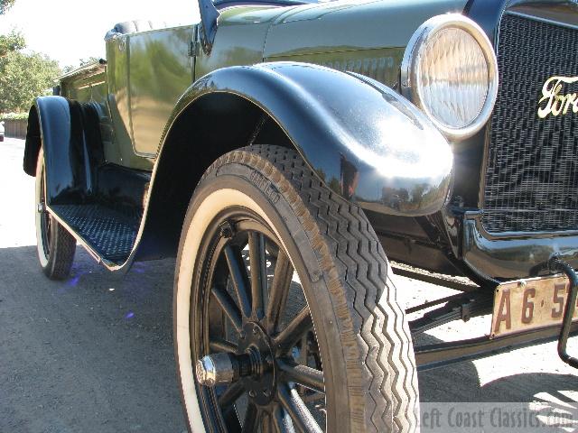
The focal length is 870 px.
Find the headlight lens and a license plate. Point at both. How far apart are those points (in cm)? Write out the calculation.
Headlight lens: at (452, 74), depth ~ 173.2 cm
License plate: at (529, 305), depth ~ 171.3 cm
Difference in the image plane ~ 48.1 cm
Depth difference = 173.2 - 171.3 = 1.9 cm
Straight-line distance = sqrt(difference in the image plane**2 + depth difference**2) = sqrt(48.1**2 + 1.9**2) = 48.1 cm
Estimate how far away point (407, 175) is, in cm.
147.3
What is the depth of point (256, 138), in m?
2.040
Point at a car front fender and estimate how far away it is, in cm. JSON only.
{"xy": [344, 133], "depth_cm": 151.0}
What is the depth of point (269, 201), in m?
1.585
